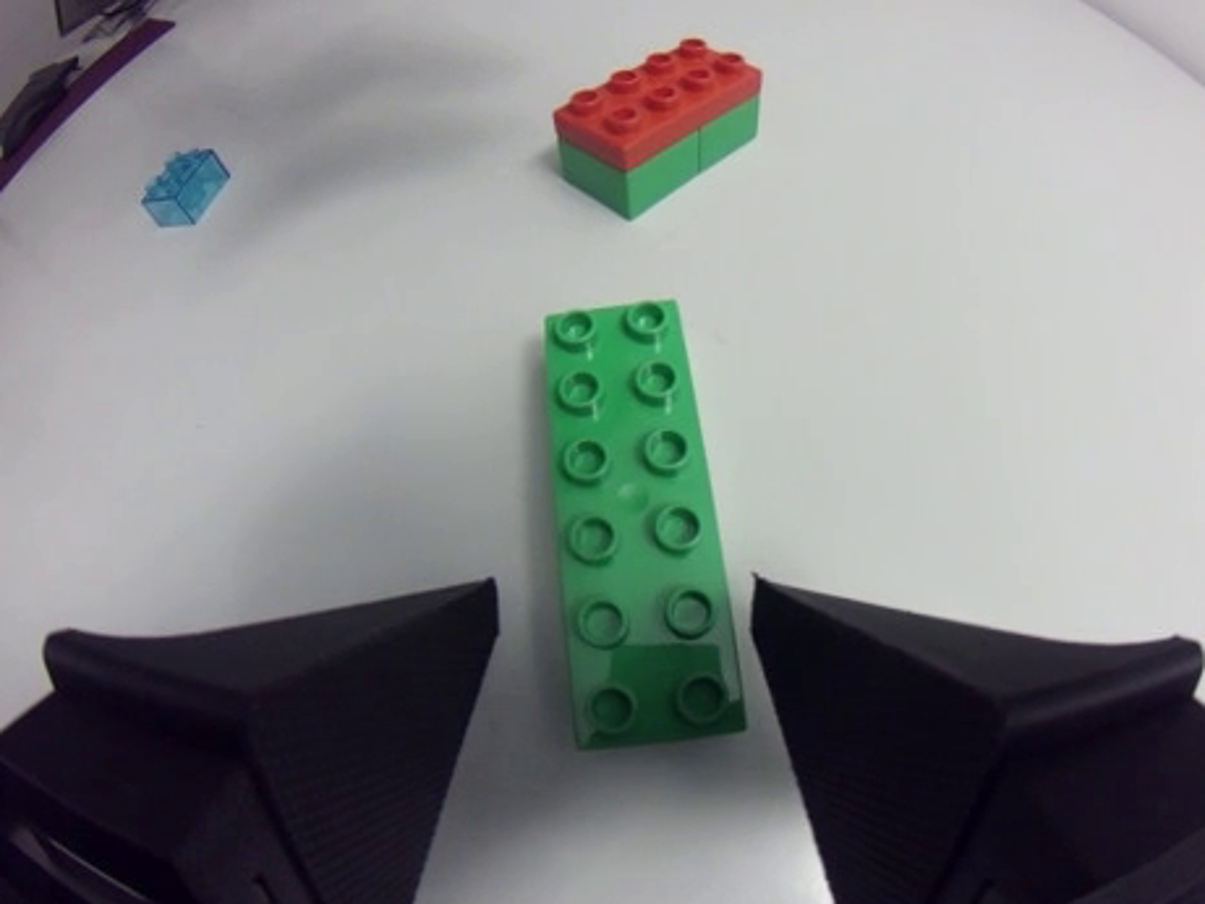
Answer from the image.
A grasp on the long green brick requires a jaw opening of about 0.030 meters.
